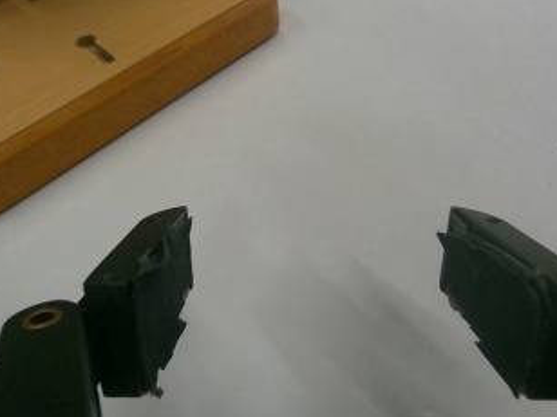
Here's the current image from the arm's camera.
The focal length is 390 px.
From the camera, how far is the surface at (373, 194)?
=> About 0.151 m.
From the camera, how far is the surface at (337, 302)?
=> About 0.129 m.
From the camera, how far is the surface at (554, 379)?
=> About 0.065 m.
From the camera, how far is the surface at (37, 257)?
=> About 0.147 m.
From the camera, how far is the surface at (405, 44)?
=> About 0.197 m.
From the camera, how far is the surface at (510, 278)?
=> About 0.070 m.
